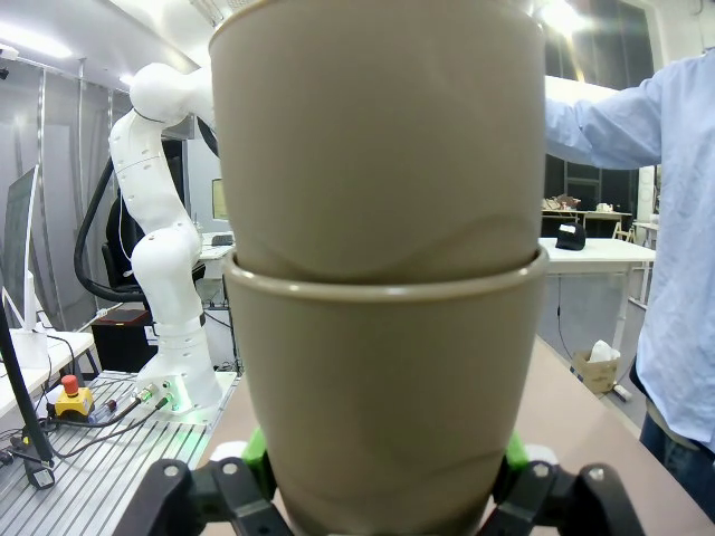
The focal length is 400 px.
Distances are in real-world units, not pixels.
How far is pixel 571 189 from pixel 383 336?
21.888 ft

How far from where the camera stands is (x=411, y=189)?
2.51 inches

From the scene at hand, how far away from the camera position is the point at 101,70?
3.091m

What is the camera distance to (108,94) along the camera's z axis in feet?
11.664

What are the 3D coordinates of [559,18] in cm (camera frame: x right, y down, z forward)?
(271.0, -355.1, 400.0)

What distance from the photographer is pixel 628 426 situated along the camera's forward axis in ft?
5.584

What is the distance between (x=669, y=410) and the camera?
46.5 cm

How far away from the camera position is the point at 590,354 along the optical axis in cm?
216.9

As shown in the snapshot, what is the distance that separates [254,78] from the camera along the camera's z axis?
6.4cm

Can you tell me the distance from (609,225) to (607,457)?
6600mm

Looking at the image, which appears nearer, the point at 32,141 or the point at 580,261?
the point at 580,261

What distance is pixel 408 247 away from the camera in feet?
0.219

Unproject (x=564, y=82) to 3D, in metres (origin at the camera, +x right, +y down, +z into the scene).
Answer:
(3.090, -2.997, 4.828)

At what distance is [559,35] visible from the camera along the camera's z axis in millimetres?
4407

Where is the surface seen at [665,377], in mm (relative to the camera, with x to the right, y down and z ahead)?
(484, 146, 481)

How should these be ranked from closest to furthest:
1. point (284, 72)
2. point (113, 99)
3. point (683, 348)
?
point (284, 72) < point (683, 348) < point (113, 99)

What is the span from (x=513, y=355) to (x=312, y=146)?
5.7cm

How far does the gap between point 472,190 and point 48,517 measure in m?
0.763

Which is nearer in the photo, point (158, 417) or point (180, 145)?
point (158, 417)

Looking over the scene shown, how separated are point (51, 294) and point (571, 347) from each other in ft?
15.037

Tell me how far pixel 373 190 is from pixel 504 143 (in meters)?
0.026

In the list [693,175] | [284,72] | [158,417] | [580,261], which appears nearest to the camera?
[284,72]
